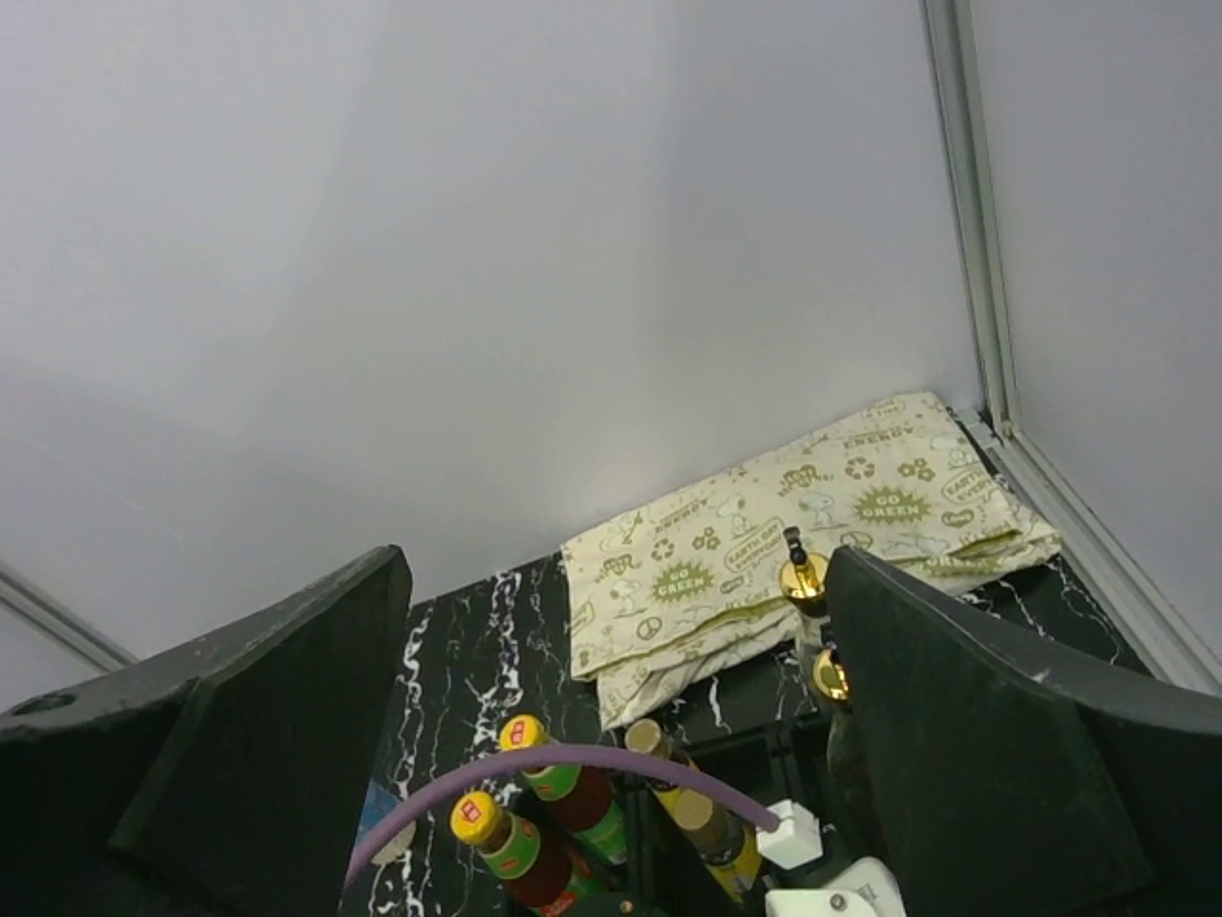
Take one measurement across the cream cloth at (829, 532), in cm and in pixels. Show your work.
True size ≈ 46.6 cm
Edges: (571, 633), (986, 472)
Apparent size = √((986 - 571)² + (633 - 472)²) = 445 px
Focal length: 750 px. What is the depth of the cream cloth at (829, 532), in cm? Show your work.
Distance = focal length × true size / apparent size = 750 × 46.6 / 445 = 78.5 cm
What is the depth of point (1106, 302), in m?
0.57
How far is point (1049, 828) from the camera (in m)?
0.07
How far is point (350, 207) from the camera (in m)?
0.69
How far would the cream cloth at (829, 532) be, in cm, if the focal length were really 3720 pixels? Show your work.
Distance = focal length × true size / apparent size = 3720 × 46.6 / 445 = 389.6 cm
